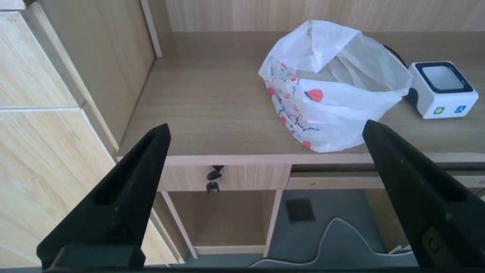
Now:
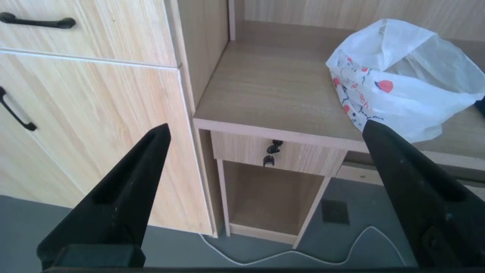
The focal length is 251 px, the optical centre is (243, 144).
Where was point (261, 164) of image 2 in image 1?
[206, 190]
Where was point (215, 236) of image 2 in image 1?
[181, 261]
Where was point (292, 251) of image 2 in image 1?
[264, 260]
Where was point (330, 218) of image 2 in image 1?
[295, 217]
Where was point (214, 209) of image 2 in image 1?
[173, 238]
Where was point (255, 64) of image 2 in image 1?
[185, 82]
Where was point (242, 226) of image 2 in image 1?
[208, 246]
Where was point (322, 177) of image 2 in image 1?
[274, 191]
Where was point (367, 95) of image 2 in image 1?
[300, 106]
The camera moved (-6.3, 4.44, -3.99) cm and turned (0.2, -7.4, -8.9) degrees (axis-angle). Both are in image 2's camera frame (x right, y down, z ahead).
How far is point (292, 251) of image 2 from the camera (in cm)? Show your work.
Same point in image 1: (264, 260)
Lens distortion: small
With the camera's turn undone = (264, 260) rotated by (-0.2, 7.4, 8.9) degrees = (278, 267)
Parallax in y = 267 - 251 = 16 px
Pixels from centre = 267 - 144 = 123 px
Depth = (focal length * move down - pixels from centre * move ahead) / parallax = (251 * 4.44 - 123 * (-3.99)) / 16 = (1114.44 - (-490.77)) / 16 = 1605.21 / 16 = 100.3 cm
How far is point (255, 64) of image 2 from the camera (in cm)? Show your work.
Same point in image 1: (185, 82)
Lens distortion: small
With the camera's turn undone = (185, 82) rotated by (-0.2, 7.4, 8.9) degrees = (228, 78)
Parallax in x = 228 - 255 = -27 px
Pixels from centre = 228 - 243 = -15 px
Depth = (focal length * move right - pixels from centre * move ahead) / parallax = (251 * (-6.3) - (-15) * (-3.99)) / (-27) = (-1581.3 - 59.85) / (-27) = -1641.15 / (-27) = 60.8 cm
